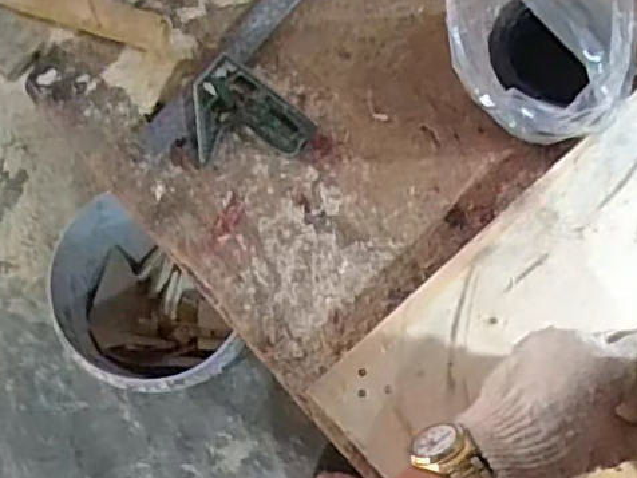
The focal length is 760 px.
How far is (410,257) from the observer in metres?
0.61

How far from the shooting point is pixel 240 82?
631 mm

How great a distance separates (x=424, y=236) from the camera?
0.61m

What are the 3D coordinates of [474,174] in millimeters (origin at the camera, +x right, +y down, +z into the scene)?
(127, -51, 623)

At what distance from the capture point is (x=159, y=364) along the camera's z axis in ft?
3.78

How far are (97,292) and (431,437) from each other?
845mm

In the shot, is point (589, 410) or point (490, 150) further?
point (490, 150)

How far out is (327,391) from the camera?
55.9 cm

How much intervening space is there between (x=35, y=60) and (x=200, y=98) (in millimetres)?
148

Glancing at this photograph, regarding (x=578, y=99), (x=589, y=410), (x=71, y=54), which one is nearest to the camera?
(x=589, y=410)

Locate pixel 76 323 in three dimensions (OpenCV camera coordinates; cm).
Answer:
(-35.6, 12.5, 111.0)

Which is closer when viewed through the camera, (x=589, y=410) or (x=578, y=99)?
(x=589, y=410)

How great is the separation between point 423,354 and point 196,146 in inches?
9.76

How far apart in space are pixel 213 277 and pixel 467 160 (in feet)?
0.75

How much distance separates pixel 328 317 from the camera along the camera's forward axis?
0.60m

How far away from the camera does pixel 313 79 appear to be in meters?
0.64

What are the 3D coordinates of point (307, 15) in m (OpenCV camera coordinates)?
(-0.010, -0.187, 0.656)

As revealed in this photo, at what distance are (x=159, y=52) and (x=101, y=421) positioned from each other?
848 mm

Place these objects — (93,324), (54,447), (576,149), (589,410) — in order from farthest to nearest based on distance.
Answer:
1. (54,447)
2. (93,324)
3. (576,149)
4. (589,410)

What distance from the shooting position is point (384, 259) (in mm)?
609

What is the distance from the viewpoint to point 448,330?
56.3cm

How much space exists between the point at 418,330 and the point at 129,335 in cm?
76.6

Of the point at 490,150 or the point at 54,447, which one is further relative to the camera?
the point at 54,447
